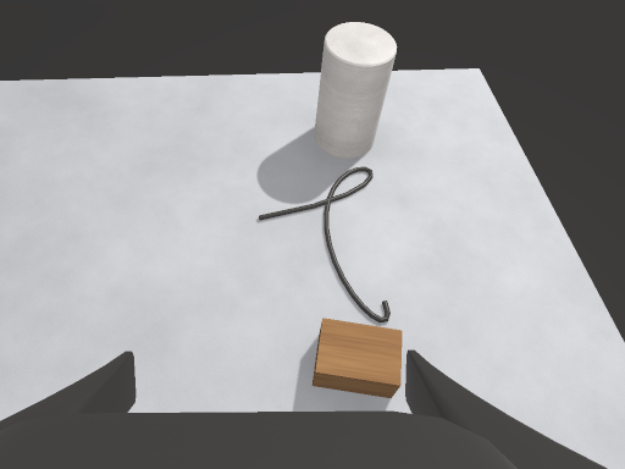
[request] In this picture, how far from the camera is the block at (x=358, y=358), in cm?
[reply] 27.0
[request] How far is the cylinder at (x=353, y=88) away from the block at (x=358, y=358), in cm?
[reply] 18.1
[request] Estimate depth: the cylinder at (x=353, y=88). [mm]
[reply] 332
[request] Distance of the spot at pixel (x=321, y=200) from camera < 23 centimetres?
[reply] No
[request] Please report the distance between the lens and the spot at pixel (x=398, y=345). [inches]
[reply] 10.9
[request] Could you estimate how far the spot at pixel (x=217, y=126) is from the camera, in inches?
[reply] 15.7
